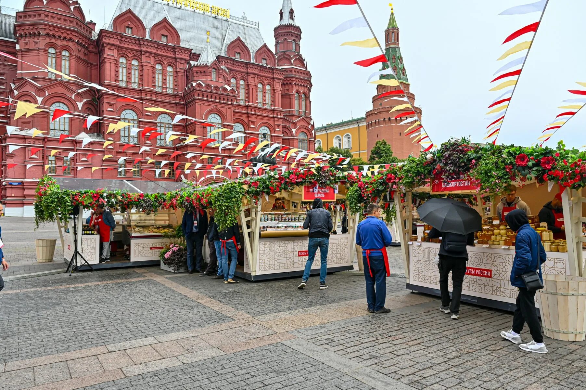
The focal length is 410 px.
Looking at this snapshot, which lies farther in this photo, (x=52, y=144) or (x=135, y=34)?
(x=135, y=34)

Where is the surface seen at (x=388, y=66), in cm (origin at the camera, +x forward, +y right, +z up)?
(713, 168, 224)

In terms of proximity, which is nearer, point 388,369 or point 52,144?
point 388,369

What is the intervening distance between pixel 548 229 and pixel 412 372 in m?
4.59

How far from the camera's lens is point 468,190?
23.1 feet

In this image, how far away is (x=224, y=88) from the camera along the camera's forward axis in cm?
4253

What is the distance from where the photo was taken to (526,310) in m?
4.95

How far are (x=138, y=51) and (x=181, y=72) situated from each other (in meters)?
4.57

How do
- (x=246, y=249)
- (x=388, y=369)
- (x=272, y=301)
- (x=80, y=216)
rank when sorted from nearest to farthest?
(x=388, y=369), (x=272, y=301), (x=246, y=249), (x=80, y=216)

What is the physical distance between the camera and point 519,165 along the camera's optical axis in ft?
19.5

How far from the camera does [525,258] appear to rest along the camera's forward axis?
16.2ft

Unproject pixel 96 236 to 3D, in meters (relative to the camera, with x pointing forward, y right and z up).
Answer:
(12.34, -5.94, -1.25)

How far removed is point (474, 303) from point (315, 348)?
3596mm

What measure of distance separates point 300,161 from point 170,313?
9587mm

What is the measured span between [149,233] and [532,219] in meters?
10.9

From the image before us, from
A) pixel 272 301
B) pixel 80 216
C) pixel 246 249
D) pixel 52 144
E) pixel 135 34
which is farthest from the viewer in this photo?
pixel 135 34

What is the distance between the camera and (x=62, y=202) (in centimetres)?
1145

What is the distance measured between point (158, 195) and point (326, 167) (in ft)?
21.1

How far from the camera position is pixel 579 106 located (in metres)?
8.22

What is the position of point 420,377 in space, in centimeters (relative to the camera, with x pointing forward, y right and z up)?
(416, 130, -186)

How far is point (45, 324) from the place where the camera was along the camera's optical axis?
628cm

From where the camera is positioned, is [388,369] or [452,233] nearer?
[388,369]

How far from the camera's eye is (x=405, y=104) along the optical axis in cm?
779
